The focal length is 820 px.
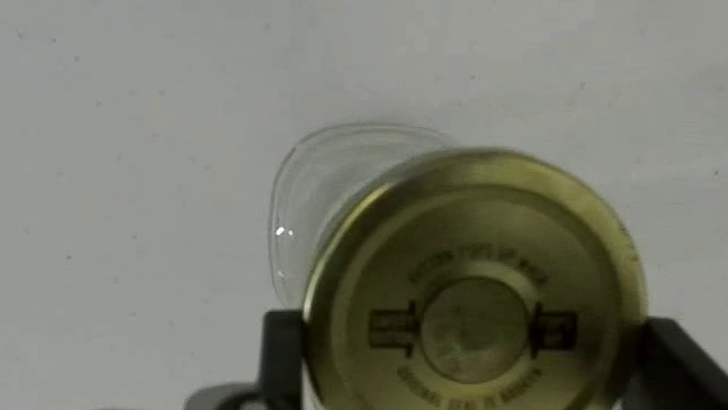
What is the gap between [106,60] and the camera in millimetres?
308

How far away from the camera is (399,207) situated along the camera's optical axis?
151 millimetres

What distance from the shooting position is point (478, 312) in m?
0.157

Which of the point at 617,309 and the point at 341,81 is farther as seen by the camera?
the point at 341,81

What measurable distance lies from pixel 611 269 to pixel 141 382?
230 millimetres

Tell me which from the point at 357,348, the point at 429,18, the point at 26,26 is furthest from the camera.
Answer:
the point at 429,18

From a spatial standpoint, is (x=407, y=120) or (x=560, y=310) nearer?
(x=560, y=310)

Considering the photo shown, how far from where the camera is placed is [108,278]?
0.321m

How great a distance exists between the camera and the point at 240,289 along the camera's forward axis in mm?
332

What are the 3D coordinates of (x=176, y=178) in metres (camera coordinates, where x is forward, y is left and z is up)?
(0.319, 0.073, 0.010)

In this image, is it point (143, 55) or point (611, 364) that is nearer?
point (611, 364)

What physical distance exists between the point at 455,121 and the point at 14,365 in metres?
0.203

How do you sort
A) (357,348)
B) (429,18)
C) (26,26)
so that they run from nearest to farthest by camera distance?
(357,348) → (26,26) → (429,18)

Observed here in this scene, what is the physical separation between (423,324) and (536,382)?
2.6cm

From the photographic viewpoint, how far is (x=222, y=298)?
331 millimetres

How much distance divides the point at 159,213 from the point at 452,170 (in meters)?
0.195

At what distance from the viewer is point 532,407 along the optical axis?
0.162m

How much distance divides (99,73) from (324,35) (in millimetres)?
86

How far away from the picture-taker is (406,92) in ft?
1.083

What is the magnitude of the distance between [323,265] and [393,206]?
17 mm

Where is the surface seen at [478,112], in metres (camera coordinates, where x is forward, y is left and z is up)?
(0.337, -0.046, 0.037)

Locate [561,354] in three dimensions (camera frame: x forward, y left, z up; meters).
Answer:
(0.160, -0.038, -0.029)

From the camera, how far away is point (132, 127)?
31.3 centimetres
